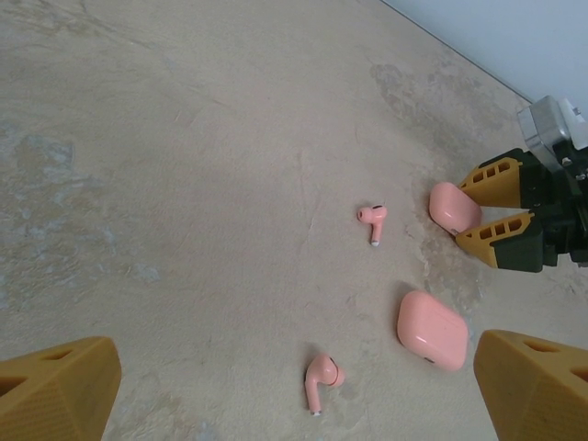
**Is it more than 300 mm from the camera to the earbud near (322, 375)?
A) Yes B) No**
B) No

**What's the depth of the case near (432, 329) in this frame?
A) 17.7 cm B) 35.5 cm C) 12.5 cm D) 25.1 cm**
D) 25.1 cm

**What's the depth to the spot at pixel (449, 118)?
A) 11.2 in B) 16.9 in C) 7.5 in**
B) 16.9 in

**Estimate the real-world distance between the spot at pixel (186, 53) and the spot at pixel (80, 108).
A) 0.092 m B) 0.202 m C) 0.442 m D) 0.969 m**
A) 0.092 m

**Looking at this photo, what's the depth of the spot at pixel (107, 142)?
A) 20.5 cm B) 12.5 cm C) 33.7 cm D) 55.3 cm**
A) 20.5 cm

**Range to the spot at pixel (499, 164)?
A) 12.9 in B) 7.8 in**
A) 12.9 in

